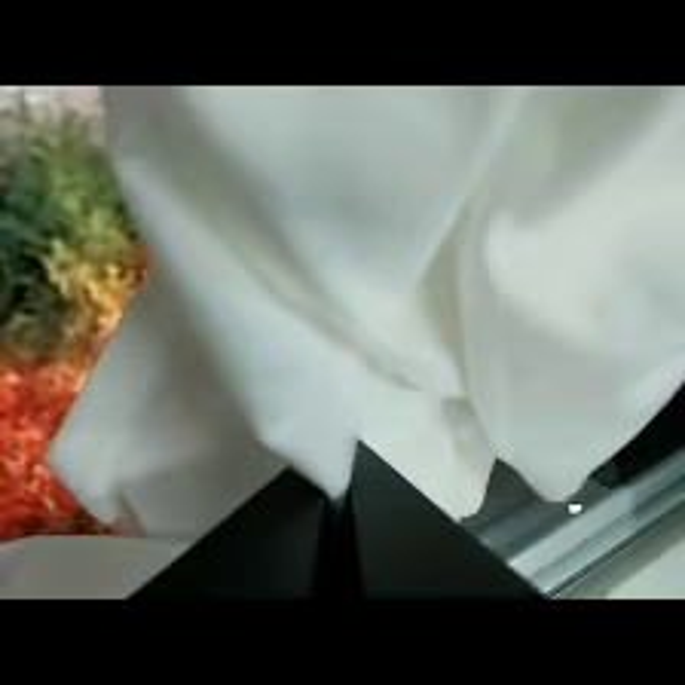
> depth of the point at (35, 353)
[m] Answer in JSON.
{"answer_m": 0.157}
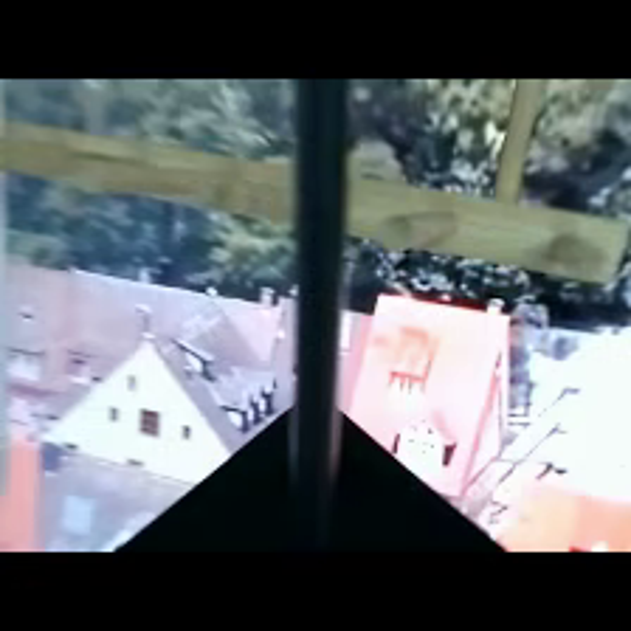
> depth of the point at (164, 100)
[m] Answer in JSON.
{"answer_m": 0.279}
